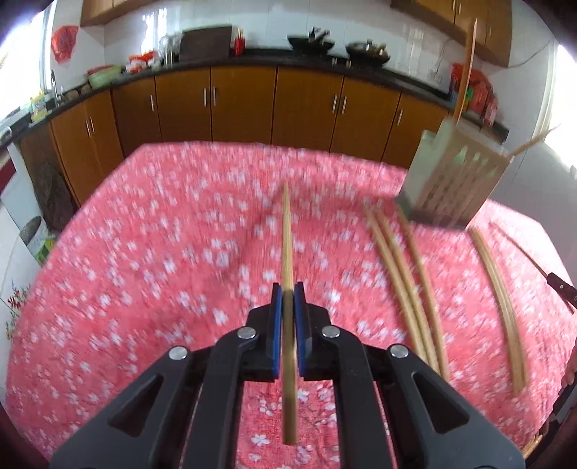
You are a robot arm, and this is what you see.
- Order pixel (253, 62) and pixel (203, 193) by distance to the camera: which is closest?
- pixel (203, 193)
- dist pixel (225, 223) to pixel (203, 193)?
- approx. 0.062 m
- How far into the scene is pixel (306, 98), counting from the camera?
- approx. 1.095 m
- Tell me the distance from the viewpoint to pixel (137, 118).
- approx. 1.083 m
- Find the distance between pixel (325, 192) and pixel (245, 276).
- approx. 0.157 m
